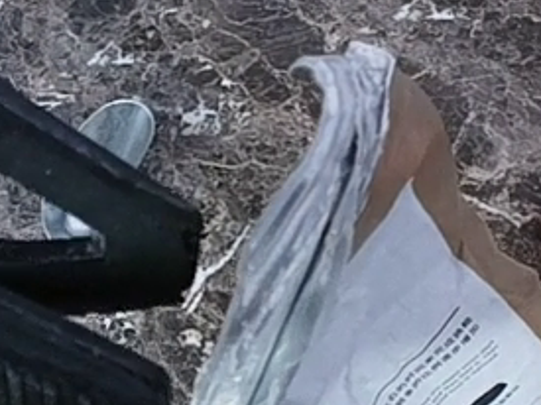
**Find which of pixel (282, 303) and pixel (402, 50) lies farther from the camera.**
Pixel (402, 50).

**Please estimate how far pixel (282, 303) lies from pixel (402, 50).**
40.0 centimetres.

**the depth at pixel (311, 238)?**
9.4 centimetres.

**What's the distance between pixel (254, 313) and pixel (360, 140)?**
3.0 centimetres.

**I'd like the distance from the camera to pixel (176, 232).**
9.8 centimetres.

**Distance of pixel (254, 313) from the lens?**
9.1 centimetres.

